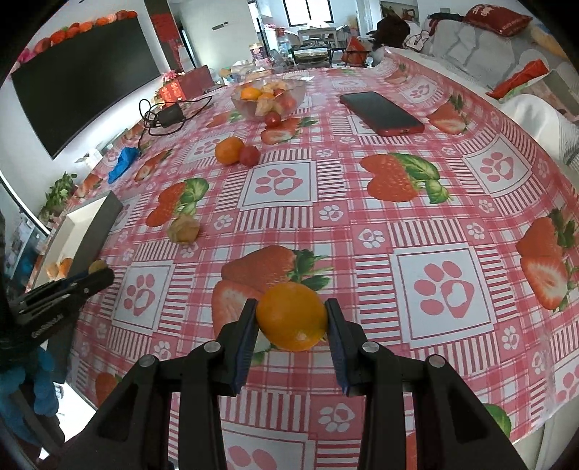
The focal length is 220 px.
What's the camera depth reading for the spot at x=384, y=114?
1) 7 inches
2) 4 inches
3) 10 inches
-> 3)
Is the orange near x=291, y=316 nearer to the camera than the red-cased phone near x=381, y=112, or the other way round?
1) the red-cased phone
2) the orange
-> 2)
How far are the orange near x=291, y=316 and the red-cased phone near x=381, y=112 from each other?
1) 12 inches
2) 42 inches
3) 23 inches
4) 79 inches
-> 1)
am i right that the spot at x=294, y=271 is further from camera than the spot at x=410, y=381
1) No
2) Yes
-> 2)
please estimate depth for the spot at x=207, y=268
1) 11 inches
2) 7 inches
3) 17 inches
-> 2)
